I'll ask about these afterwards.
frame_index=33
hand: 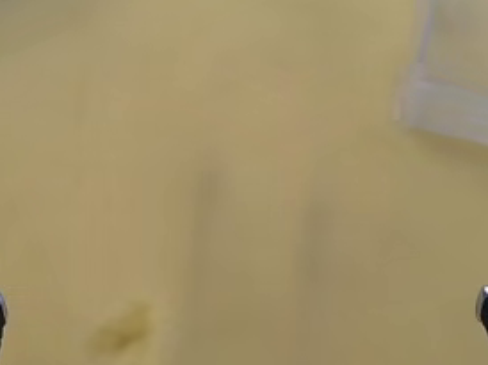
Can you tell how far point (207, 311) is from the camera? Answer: The depth is 17.8 cm.
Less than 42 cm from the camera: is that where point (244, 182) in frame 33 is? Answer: Yes
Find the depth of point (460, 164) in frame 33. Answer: The depth is 20.6 cm.
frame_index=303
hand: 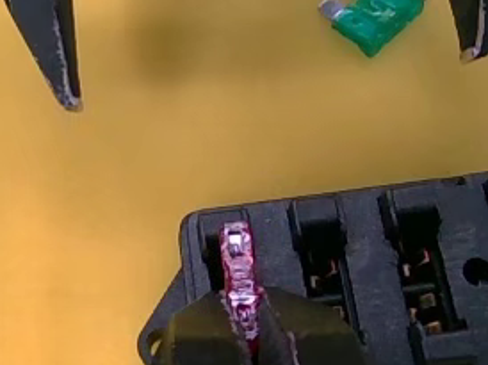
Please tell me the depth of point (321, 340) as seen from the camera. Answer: I'd estimate 7.8 cm.
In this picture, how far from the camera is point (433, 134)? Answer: Approximately 15.6 cm.
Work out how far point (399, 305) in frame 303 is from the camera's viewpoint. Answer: The camera is 11.8 cm from point (399, 305) in frame 303.
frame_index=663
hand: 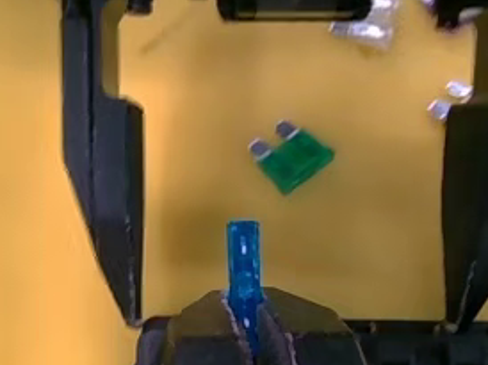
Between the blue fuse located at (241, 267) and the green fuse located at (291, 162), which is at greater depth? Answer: The green fuse is farther.
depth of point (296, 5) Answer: Roughly 16.8 cm from the viewpoint.
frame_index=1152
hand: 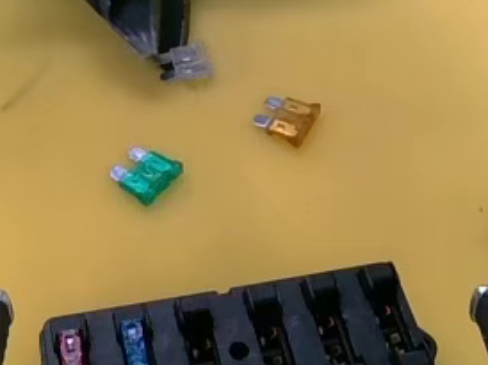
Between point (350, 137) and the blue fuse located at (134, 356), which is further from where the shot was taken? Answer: Probably point (350, 137).
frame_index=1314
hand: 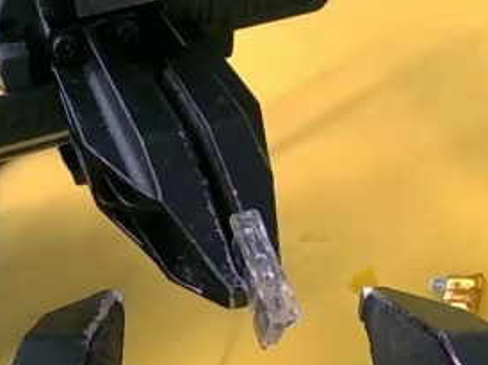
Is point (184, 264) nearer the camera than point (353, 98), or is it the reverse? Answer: Point (184, 264), I think.
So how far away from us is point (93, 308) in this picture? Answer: The depth is 8.5 cm.
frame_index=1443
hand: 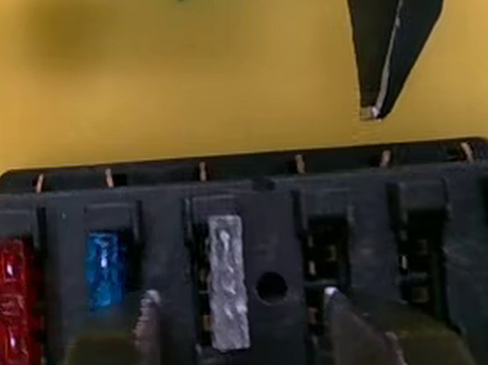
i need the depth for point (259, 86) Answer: Approximately 15.1 cm.
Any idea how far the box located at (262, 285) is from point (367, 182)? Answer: Close to 2.4 cm.
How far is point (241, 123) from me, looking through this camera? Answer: That's 14.7 cm.
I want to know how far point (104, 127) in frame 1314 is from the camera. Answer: Somewhere near 13.4 cm.
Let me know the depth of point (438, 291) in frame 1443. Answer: About 11.5 cm from the camera.
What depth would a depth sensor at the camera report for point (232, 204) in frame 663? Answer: 19.4 cm.
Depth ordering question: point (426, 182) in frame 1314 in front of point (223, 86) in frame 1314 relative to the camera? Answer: No
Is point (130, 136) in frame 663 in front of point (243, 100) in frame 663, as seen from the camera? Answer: Yes
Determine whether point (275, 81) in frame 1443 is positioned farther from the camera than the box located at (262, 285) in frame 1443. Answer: Yes
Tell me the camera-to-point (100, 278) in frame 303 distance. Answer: About 13.8 cm from the camera.
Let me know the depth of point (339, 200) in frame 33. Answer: It's roughly 19.7 cm from the lens.
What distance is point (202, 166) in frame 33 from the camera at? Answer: Estimated at 20.0 cm.
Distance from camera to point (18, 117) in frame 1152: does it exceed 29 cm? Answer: No
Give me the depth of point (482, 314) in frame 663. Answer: That's 18.5 cm.
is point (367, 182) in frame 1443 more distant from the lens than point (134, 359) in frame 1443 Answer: Yes
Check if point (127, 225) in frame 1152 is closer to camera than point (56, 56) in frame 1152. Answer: Yes
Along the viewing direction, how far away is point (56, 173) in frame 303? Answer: I'd say 14.9 cm.
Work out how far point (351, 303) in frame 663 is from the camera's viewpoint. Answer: Close to 18.3 cm.
